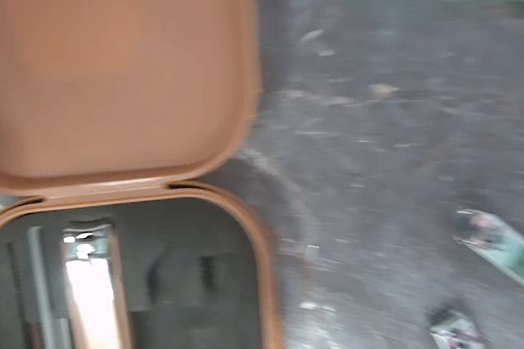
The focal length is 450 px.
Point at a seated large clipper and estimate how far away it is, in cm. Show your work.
Position in the image: (93, 270)
Edge pixels: (75, 347), (130, 339)
Apparent size = √((130 − 75)² + (347 − 339)²) = 56 px
True size ≈ 2.1 cm
Distance from the camera = focal length × true size / apparent size = 450 × 2.1 / 56 = 16.9 cm
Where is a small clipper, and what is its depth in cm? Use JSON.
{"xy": [487, 236], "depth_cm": 16.6}
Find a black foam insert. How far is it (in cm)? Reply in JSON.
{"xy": [187, 253], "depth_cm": 17.1}
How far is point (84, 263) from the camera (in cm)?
16.8
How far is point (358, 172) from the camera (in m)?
0.170
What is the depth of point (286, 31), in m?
0.164
